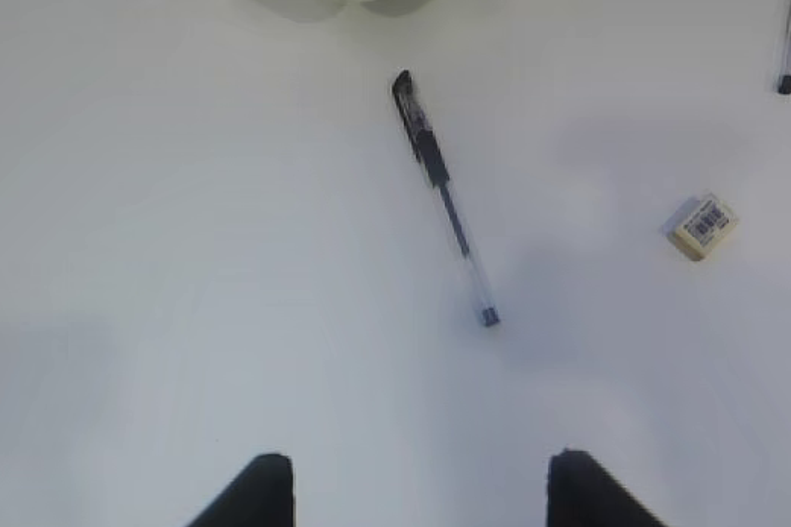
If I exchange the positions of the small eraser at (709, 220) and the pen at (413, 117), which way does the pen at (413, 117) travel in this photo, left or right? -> right
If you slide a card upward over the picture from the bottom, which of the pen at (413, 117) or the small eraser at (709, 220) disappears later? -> the pen
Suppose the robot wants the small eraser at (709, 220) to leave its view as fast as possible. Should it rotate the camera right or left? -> left
